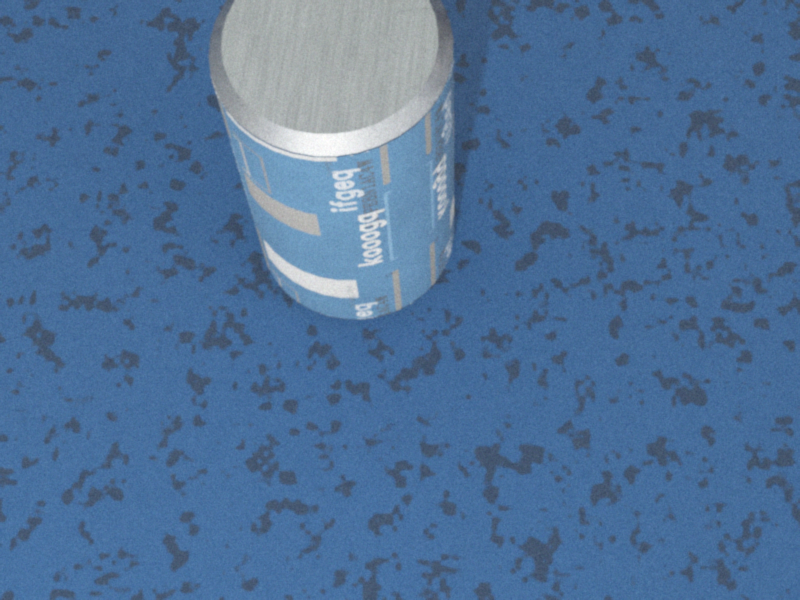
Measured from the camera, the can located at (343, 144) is 370 millimeters away.
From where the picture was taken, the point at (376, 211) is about 405 millimeters away.
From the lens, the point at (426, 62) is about 376 millimeters away.
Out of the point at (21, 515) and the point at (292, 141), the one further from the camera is the point at (21, 515).
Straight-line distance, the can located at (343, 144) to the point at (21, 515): 177 millimeters.
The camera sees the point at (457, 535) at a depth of 450 millimeters.
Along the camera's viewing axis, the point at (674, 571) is 444 millimeters out.
